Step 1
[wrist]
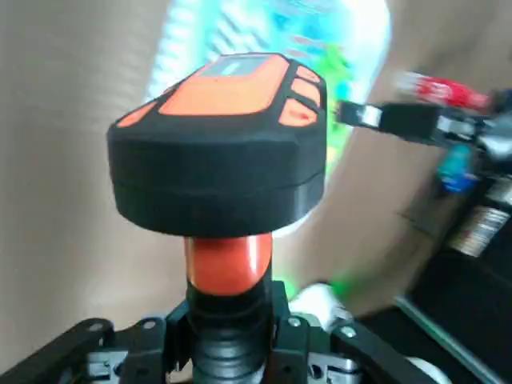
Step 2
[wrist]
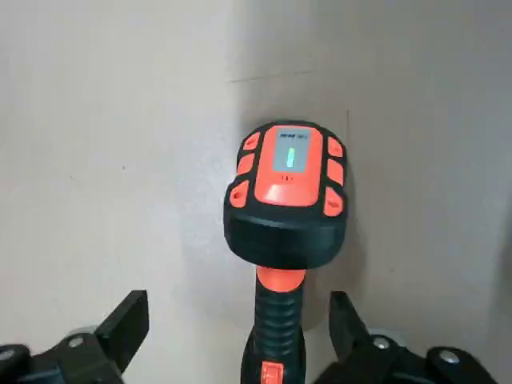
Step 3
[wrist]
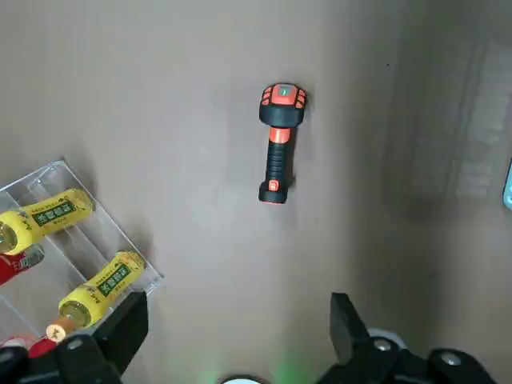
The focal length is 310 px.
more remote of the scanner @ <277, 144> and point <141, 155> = point <141, 155>
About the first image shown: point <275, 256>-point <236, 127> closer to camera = point <236, 127>
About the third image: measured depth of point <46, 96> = 22 inches
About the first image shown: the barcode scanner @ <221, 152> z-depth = 3 inches
